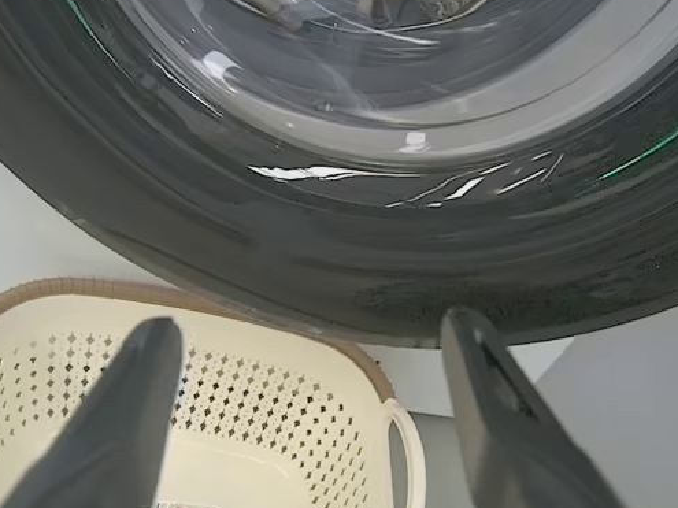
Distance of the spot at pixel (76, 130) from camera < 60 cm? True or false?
true

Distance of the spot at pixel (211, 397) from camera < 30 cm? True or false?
false

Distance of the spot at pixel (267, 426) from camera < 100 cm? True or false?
true

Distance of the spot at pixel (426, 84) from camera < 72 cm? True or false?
true

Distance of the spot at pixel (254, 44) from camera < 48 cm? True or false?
true

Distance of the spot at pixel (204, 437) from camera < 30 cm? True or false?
false

